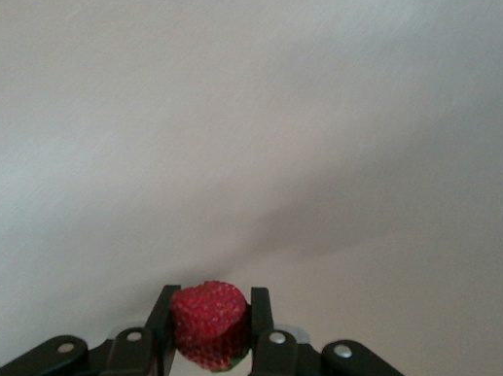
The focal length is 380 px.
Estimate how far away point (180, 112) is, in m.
0.196
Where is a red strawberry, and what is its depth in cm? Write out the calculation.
Position in the image: (210, 311)
Edges: (206, 282), (217, 370)
Size in pixels = sqrt((217 - 206)^2 + (370 - 282)^2) = 89 px
Real size: about 3.2 cm
Depth = focal length * real size / size in pixels = 380 * 3.2 / 89 = 13.7 cm
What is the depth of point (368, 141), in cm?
19.9
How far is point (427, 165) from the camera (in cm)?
20.1
